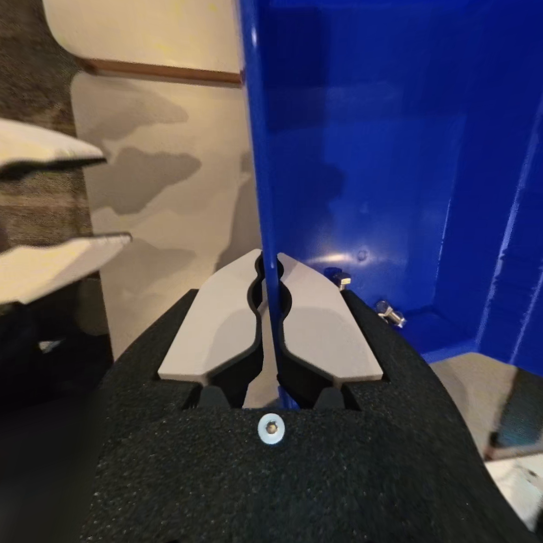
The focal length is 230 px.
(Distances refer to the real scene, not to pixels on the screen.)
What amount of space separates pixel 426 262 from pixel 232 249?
0.201 metres

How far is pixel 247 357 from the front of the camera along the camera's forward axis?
0.221 feet

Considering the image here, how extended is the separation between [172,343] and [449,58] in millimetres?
247

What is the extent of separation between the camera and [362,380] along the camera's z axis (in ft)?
0.202

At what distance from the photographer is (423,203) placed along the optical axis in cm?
20.1

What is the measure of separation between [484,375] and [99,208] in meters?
0.583

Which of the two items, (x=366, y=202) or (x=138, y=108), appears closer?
(x=366, y=202)

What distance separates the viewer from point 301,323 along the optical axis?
79 millimetres

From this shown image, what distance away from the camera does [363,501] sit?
0.128 feet

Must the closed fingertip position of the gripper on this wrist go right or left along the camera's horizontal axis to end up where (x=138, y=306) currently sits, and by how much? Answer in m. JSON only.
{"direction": "left", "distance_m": 0.154}

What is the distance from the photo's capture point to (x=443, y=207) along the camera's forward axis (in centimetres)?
20.7

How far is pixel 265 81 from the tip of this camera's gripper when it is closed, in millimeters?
113

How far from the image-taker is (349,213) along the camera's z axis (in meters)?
0.191

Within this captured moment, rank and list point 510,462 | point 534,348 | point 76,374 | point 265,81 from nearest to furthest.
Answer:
point 265,81 < point 534,348 < point 76,374 < point 510,462

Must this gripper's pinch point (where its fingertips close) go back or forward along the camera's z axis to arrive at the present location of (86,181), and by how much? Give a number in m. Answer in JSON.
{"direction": "forward", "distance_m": 0.086}

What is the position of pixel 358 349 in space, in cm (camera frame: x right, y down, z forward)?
(2.7, 2.4, 7.0)

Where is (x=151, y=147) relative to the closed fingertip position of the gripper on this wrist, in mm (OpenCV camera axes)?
(-121, -115, 87)

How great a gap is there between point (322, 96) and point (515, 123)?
0.140m

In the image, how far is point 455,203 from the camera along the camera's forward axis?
204 millimetres

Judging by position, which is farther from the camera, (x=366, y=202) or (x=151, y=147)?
(x=151, y=147)

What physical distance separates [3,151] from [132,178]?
0.479 feet

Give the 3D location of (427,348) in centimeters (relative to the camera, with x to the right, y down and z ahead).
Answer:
(14.1, 7.0, 20.6)

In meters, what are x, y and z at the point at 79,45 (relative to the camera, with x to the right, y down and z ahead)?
(-0.164, -0.193, 0.195)

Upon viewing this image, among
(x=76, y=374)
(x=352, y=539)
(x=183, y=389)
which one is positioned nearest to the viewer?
(x=352, y=539)

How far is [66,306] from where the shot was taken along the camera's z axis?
0.335 meters

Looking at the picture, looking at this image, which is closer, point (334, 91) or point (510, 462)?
point (334, 91)

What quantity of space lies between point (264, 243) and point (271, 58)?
13.2 cm
